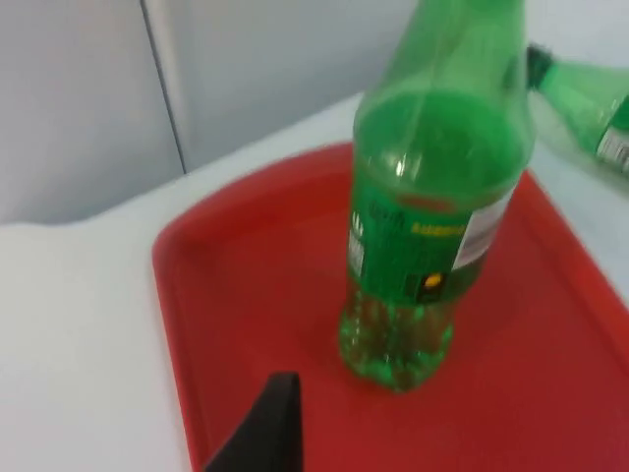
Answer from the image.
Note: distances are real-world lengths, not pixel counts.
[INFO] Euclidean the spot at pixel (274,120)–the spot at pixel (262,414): 40.6cm.
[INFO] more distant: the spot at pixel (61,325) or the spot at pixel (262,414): The spot at pixel (61,325).
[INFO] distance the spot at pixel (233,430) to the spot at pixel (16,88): 22.3cm.
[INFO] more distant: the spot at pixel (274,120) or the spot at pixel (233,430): The spot at pixel (274,120).
